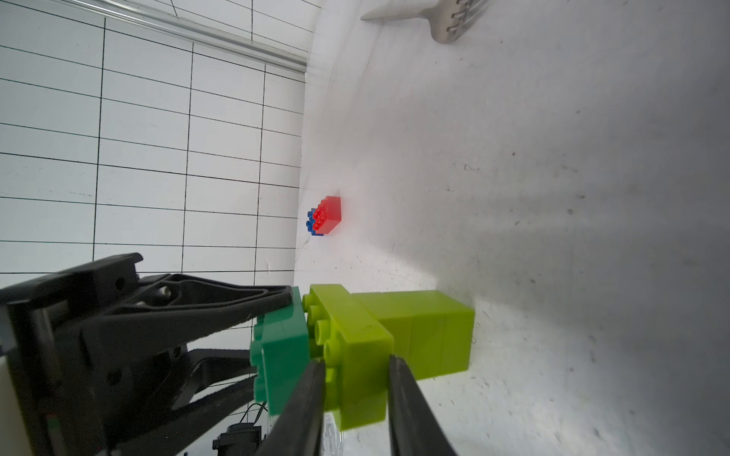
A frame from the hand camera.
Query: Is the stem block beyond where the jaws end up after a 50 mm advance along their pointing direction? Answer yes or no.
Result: no
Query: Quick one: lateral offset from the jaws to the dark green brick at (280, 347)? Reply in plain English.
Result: Maybe 32 mm to the left.
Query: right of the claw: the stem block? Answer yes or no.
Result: yes
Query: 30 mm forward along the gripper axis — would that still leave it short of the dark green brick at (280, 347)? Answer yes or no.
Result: no
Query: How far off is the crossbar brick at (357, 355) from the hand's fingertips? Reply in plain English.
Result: The fingertips are 11 mm from the crossbar brick at (357, 355).
